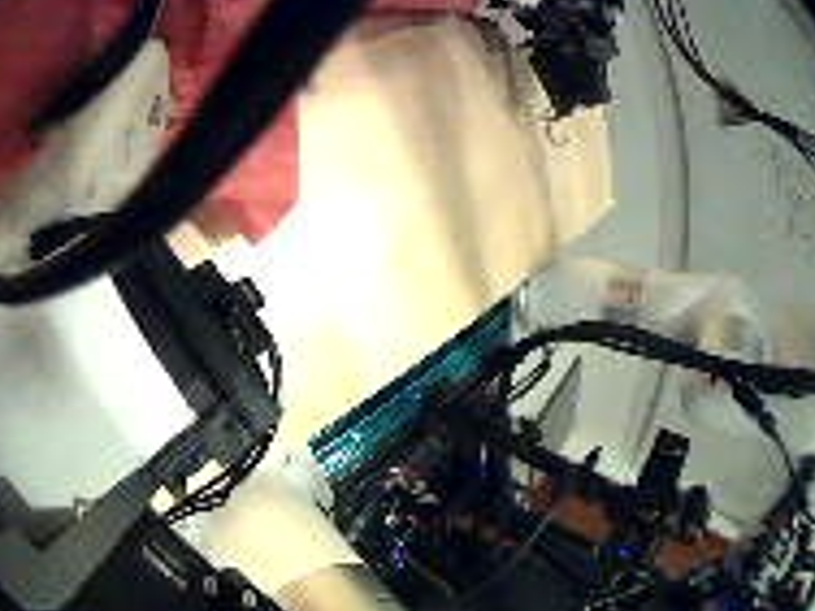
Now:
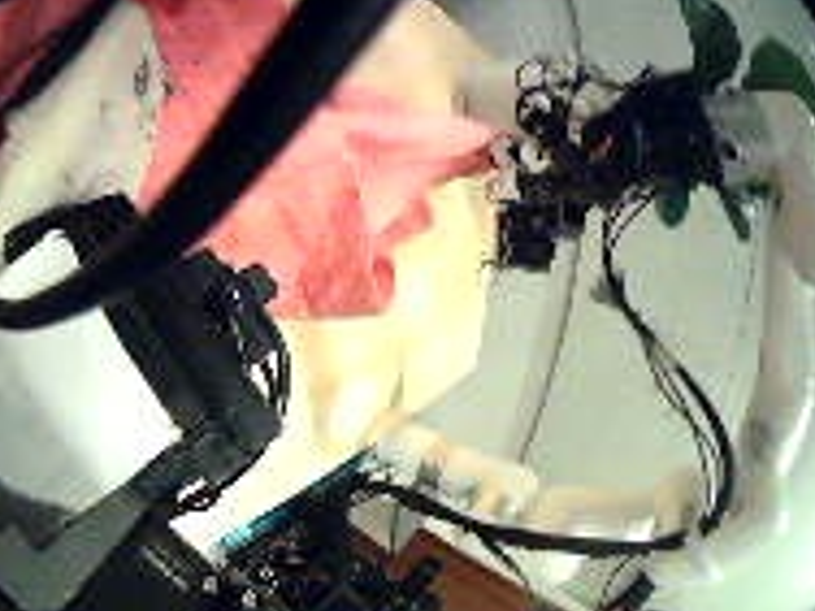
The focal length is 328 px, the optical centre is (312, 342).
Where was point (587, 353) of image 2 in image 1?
[715, 198]
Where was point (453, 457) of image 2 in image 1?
[645, 281]
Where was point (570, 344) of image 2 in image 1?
[695, 190]
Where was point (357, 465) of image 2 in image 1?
[507, 338]
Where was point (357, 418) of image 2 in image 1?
[505, 228]
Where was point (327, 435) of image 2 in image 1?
[468, 247]
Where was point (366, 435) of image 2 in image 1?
[520, 267]
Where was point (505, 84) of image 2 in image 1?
out of view
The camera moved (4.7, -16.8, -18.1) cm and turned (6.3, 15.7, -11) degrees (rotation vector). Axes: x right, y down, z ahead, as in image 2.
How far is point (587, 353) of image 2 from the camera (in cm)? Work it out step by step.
Match in image 1: (715, 198)
Lens distortion: too large to triangulate
Depth by eye: about 94.0 cm
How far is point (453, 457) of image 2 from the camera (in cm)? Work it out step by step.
Match in image 1: (645, 281)
Lens distortion: too large to triangulate
Depth by eye: about 53.4 cm
